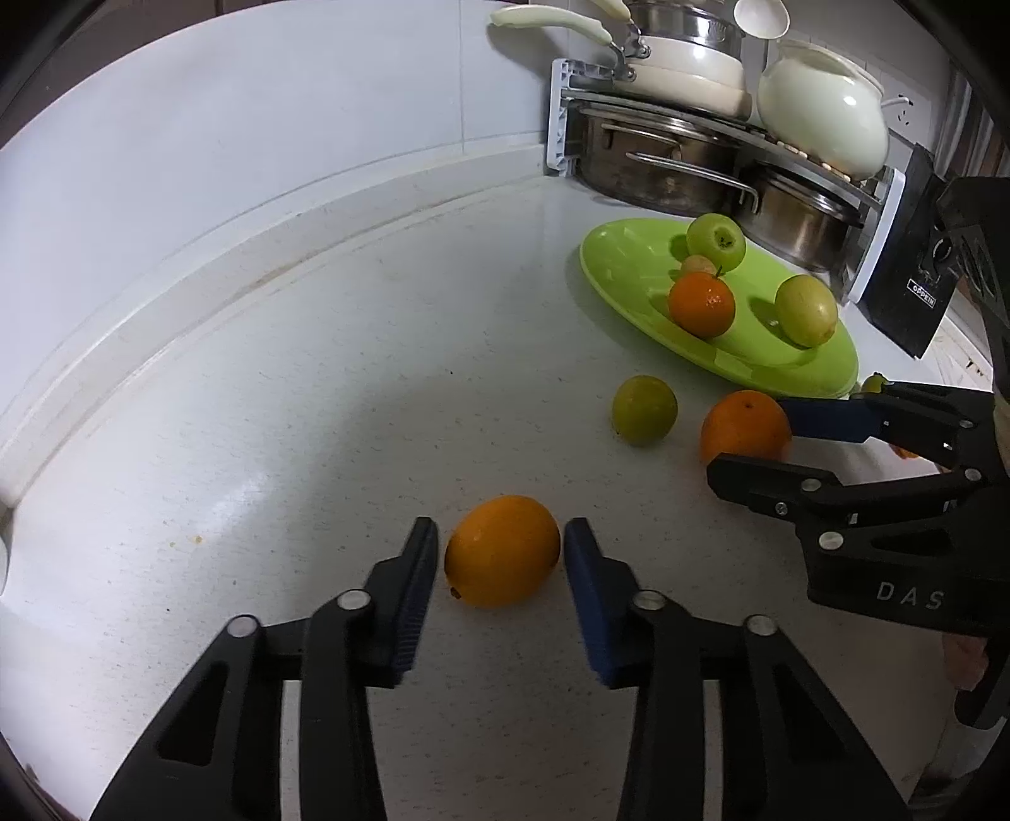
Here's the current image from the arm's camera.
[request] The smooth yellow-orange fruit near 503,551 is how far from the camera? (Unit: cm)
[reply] 10.3 centimetres
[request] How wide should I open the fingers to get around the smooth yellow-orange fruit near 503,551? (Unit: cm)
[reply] 3.5 centimetres
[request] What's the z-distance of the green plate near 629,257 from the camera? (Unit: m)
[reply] 0.256 metres
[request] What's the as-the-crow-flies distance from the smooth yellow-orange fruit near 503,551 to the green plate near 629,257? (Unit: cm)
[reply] 24.0 centimetres
